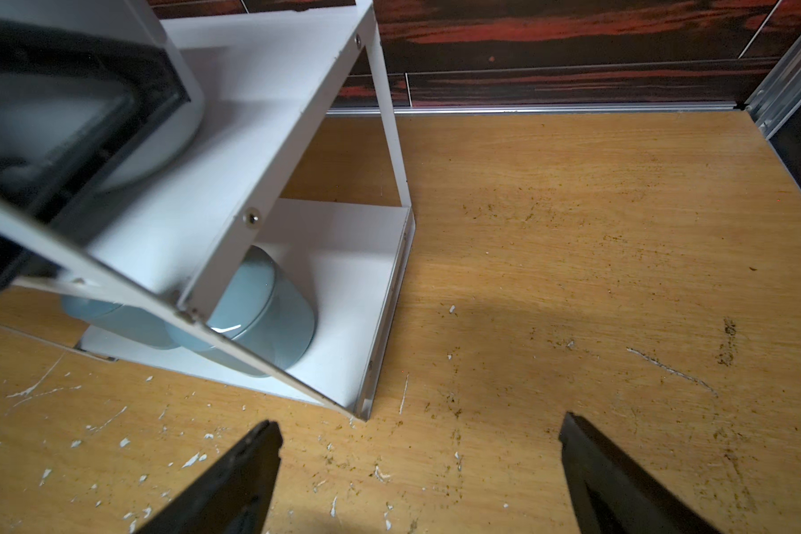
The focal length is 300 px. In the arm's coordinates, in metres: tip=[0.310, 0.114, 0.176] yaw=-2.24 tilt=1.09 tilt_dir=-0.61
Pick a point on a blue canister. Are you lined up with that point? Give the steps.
Blue canister: at (264, 314)
Spot straight below the gripper: (440, 469)
Offset right in the picture ≈ -0.108 m
Offset up in the picture ≈ 0.075 m
Picture right, in the arm's axes = (cos(yaw), sin(yaw)) = (cos(-2.24), sin(-2.24)) = (-0.620, -0.784)
Picture up, in the arm's axes = (-sin(yaw), cos(yaw)) = (0.784, -0.620)
Move = offset right × picture right + offset up × picture up = -0.108 × (-0.620, -0.784) + 0.075 × (0.784, -0.620) = (0.126, 0.038) m
Target = tip + move = (0.310, 0.114) + (0.126, 0.038) = (0.436, 0.152) m
Length of the move = √(0.126² + 0.038²) = 0.132 m
Lined up (within 0.02 m)? 0.132 ≥ 0.02, so no
